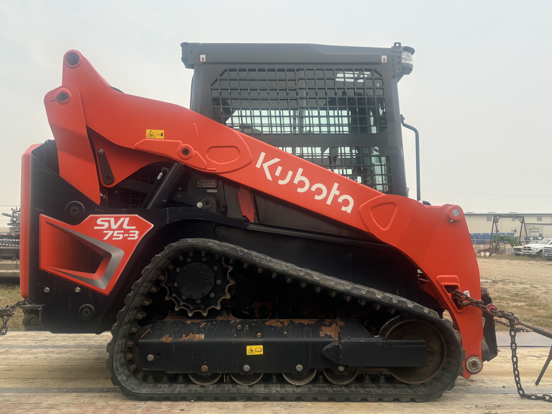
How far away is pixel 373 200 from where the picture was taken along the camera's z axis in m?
3.07

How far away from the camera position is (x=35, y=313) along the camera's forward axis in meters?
3.15

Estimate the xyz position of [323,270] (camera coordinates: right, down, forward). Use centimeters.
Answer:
(36, 49, 330)

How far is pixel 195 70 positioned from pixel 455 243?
2468 mm

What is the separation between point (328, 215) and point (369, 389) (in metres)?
1.24

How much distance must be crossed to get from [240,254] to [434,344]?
154 centimetres

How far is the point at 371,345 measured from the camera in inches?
114

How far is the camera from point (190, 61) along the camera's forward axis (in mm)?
3618

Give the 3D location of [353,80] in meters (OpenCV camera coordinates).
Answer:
(0.66, -1.08, 3.71)

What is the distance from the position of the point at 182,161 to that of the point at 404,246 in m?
1.70

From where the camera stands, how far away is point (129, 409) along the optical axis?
2695mm

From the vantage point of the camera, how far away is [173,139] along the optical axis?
309cm

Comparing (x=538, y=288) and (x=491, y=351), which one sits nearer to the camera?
(x=491, y=351)

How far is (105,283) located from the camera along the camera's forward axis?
308cm

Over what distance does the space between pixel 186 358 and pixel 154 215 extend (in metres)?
1.03

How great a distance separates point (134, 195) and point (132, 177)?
15cm

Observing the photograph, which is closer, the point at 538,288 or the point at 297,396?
the point at 297,396

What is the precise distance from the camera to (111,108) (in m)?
3.12

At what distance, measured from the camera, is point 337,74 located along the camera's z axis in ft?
12.1

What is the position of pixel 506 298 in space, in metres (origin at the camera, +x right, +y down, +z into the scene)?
(5.90, 2.33, 10.93)

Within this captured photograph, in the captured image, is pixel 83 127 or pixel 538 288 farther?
pixel 538 288
